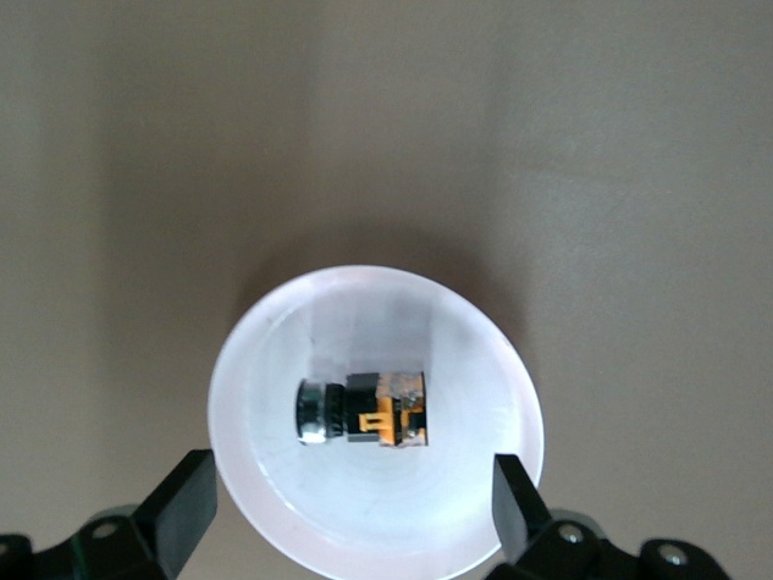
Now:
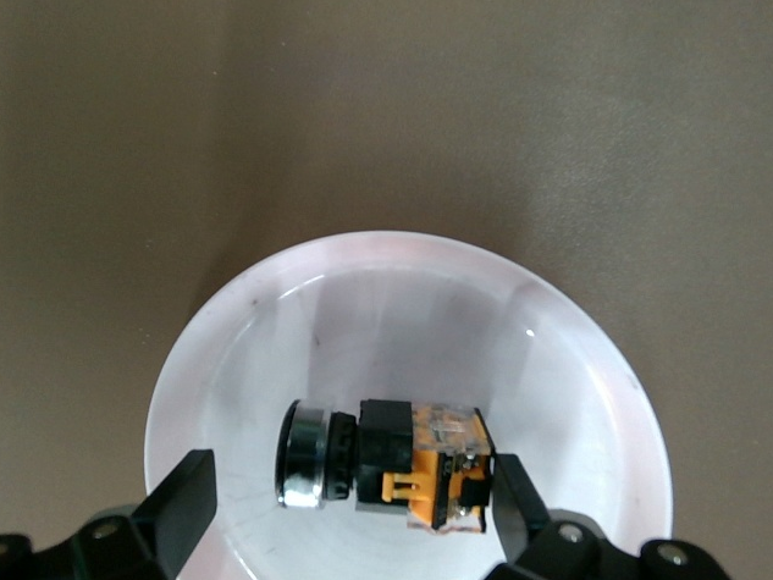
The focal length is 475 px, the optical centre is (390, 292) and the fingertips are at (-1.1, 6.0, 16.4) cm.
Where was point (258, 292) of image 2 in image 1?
[270, 313]
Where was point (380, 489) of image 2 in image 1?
[358, 424]
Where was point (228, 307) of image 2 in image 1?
[252, 325]
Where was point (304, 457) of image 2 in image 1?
[311, 412]
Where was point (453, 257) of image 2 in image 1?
[391, 278]
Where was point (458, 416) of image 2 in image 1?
[408, 378]
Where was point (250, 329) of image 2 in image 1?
[268, 337]
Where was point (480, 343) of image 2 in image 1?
[419, 330]
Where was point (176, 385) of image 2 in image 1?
[224, 380]
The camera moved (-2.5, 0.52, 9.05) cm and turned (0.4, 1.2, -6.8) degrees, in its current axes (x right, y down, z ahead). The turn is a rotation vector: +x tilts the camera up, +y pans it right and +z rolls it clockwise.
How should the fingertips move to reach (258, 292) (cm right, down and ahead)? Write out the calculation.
Same point in image 1: (270, 313)
Lens distortion: small, but the parallax is too slight for a reliable depth
Depth: about 17.4 cm
Right of the camera = (x - centre x) * depth / focal length = (258 - 390) * 17.4 / 475 = -4.8 cm
Down from the camera = (y - centre y) * depth / focal length = (292 - 292) * 17.4 / 475 = 0.0 cm
From the fingertips = (right, down, depth) - fingertips = (-4.8, 0.0, 17.4) - (-1.1, 6.0, 16.4) = (-3.7, -6.0, 1.0) cm
Between the fingers? no
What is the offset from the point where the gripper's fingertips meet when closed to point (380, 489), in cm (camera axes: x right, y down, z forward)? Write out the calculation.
Same point in image 1: (358, 424)
Lens distortion: small
With the camera's turn undone = (358, 424) rotated by (-0.4, -1.2, 6.8) degrees = (332, 423)
Parallax in y = 423 - 489 = -66 px
Pixels from centre = 423 - 292 = 131 px
Depth = (focal length * move down - pixels from centre * move ahead) / parallax = (475 * 0.52 - 131 * 9.05) / (-66) = (247 - 1185.55) / (-66) = -938.55 / (-66) = 14.2 cm
Right of the camera = (x - centre x) * depth / focal length = (380 - 390) * 14.2 / 475 = -0.3 cm
Down from the camera = (y - centre y) * depth / focal length = (489 - 292) * 14.2 / 475 = 5.9 cm
From the fingertips = (right, down, depth) - fingertips = (-0.3, 5.9, 14.2) - (-1.1, 6.0, 16.4) = (0.8, -0.1, -2.2) cm
Between the fingers? yes
